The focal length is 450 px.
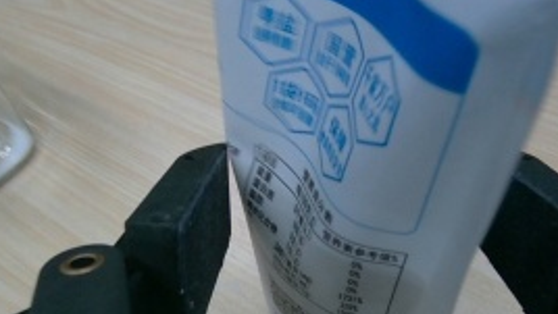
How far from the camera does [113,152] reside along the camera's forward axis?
256 mm

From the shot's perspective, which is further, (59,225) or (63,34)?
(63,34)

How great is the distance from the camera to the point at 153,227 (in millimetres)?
69

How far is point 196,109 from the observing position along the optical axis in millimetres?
274

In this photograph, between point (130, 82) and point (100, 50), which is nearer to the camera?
point (130, 82)

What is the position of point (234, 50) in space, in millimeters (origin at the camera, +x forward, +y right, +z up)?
(68, -6, 16)

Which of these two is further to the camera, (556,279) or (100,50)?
(100,50)

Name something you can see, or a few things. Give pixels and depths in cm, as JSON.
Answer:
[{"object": "white-and-blue printed pouch", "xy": [363, 107], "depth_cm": 5.2}]

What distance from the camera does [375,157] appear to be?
64mm

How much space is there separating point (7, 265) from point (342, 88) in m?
0.214

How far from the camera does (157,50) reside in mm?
318

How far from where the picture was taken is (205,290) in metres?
0.080

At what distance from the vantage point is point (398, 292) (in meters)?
0.064

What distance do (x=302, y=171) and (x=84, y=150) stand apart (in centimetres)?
22.3

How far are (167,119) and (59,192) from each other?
0.069 m

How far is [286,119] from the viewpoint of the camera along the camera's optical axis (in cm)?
6.5

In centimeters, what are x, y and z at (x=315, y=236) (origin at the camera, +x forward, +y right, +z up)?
(6.6, 0.5, -1.2)

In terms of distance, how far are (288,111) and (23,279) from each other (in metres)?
0.193
